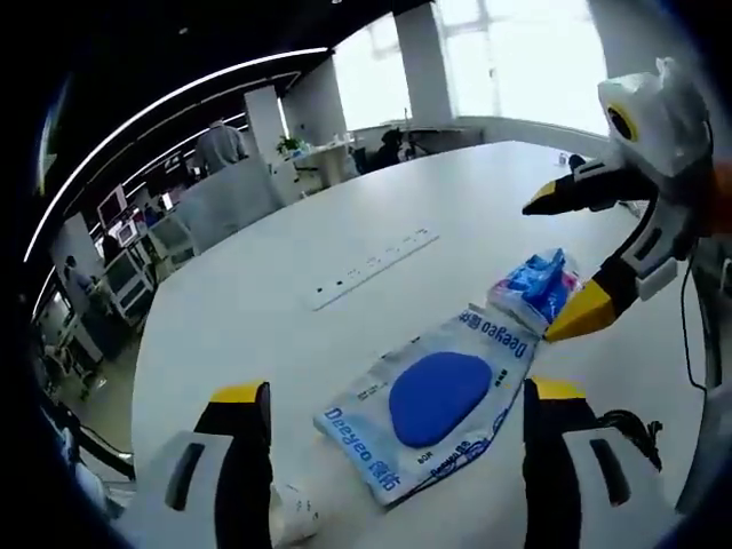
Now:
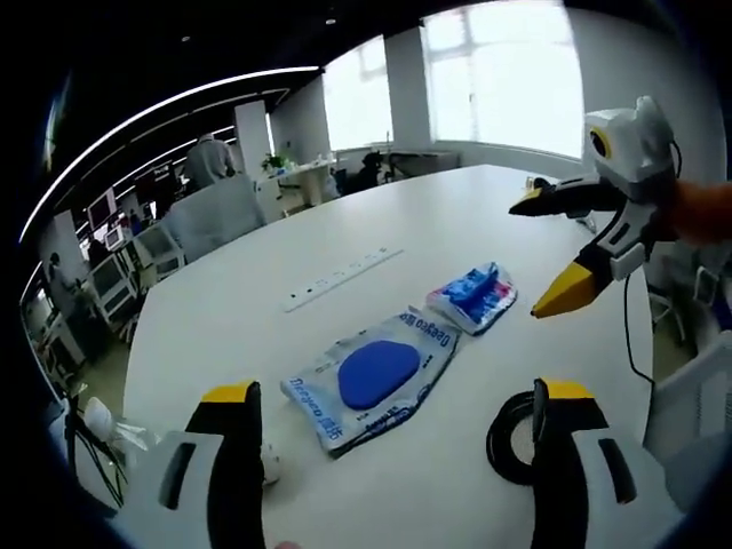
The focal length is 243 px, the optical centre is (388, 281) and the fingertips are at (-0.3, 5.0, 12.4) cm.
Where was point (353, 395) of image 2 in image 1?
[411, 428]
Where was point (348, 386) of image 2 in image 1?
[403, 415]
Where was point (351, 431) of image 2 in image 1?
[411, 478]
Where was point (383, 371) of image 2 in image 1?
[447, 392]
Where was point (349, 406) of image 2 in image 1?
[406, 444]
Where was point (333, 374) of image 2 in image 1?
[382, 401]
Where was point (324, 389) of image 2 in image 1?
[371, 422]
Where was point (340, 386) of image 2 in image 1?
[392, 416]
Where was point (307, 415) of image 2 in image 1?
[352, 461]
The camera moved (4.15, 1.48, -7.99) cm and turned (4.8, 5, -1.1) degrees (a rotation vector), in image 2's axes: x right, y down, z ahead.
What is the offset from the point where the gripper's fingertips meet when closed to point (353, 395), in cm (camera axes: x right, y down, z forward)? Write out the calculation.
In image 1: (411, 428)
Lens distortion: too large to triangulate
Estimated depth ~ 24.8 cm
Right of the camera ~ -3.8 cm
Down from the camera ~ 12.7 cm
From the fingertips = (right, down, depth) - fingertips = (-3.8, 12.7, 24.8) - (-0.3, 5.0, 12.4) = (-3.5, 7.7, 12.4) cm
Is that point where the fingertips would close? no
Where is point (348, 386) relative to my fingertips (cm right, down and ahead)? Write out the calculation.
In image 1: (403, 415)
Lens distortion: too large to triangulate
Estimated depth ~ 25.9 cm
Right of the camera ~ -4.6 cm
Down from the camera ~ 12.0 cm
From the fingertips = (right, down, depth) - fingertips = (-4.6, 12.0, 25.9) - (-0.3, 5.0, 12.4) = (-4.3, 7.0, 13.5) cm
Is that point where the fingertips would close? no
